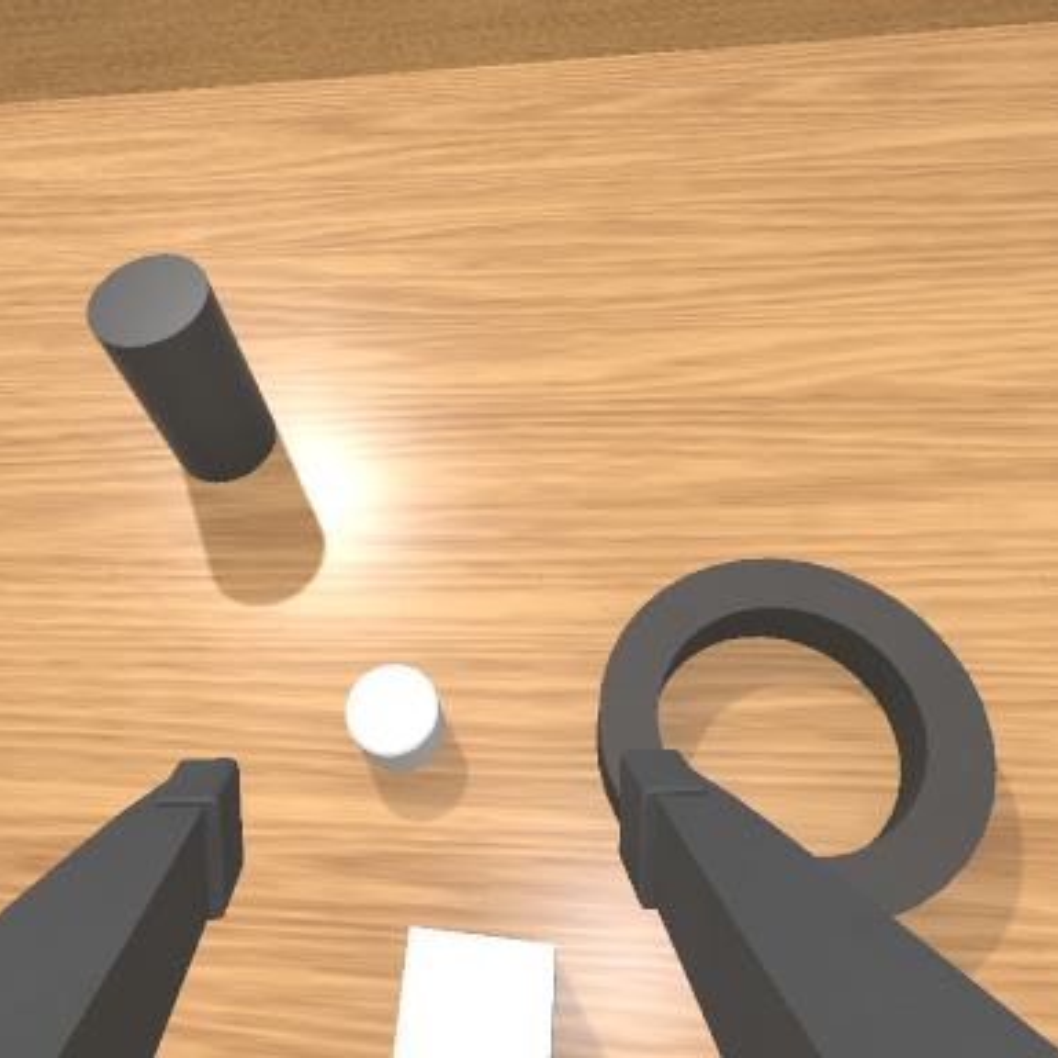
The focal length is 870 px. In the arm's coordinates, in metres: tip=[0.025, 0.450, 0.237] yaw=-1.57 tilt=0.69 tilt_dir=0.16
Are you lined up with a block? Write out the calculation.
Block: at (475, 998)
Spot straight below the gripper: (492, 915)
Error right in the image: about -0.003 m
Error up in the image: about -0.023 m
Image right, in the arm's axes = (cos(yaw), sin(yaw)) = (cos(-1.57), sin(-1.57)) = (0.001, -1.000)
Image up, in the arm's axes = (-sin(yaw), cos(yaw)) = (1.000, 0.001)
Move = error right * image right + error up * image up = -0.003 * (0.001, -1.000) + (-0.023) * (1.000, 0.001) = (-0.023, 0.003) m
New position = tip + move = (0.025, 0.450) + (-0.023, 0.003) = (0.002, 0.453) m
Distance to move = sqrt((-0.023)^2 + 0.003^2) = 0.023 m
Lined up (within 0.02 m)? 0.023 >= 0.02, so no
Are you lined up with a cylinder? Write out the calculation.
Cylinder: at (395, 717)
Spot straight below the gripper: (492, 915)
Error right in the image: about -0.027 m
Error up in the image: about 0.057 m
Image right, in the arm's axes = (cos(yaw), sin(yaw)) = (cos(-1.57), sin(-1.57)) = (0.001, -1.000)
Image up, in the arm's axes = (-sin(yaw), cos(yaw)) = (1.000, 0.001)
Move = error right * image right + error up * image up = -0.027 * (0.001, -1.000) + 0.057 * (1.000, 0.001) = (0.057, 0.027) m
New position = tip + move = (0.025, 0.450) + (0.057, 0.027) = (0.082, 0.477) m
Distance to move = sqrt(0.057^2 + 0.027^2) = 0.063 m
Lined up (within 0.02 m)? 0.063 >= 0.02, so no
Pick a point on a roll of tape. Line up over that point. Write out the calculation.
Roll of tape: at (872, 654)
Spot straight below the gripper: (492, 915)
Error right in the image: about 0.123 m
Error up in the image: about 0.069 m
Image right, in the arm's axes = (cos(yaw), sin(yaw)) = (cos(-1.57), sin(-1.57)) = (0.001, -1.000)
Image up, in the arm's axes = (-sin(yaw), cos(yaw)) = (1.000, 0.001)
Move = error right * image right + error up * image up = 0.123 * (0.001, -1.000) + 0.069 * (1.000, 0.001) = (0.069, -0.123) m
New position = tip + move = (0.025, 0.450) + (0.069, -0.123) = (0.094, 0.327) m
Distance to move = sqrt(0.069^2 + (-0.123)^2) = 0.141 m
Lined up before the move (within 0.02 m)? 0.141 >= 0.02, so no
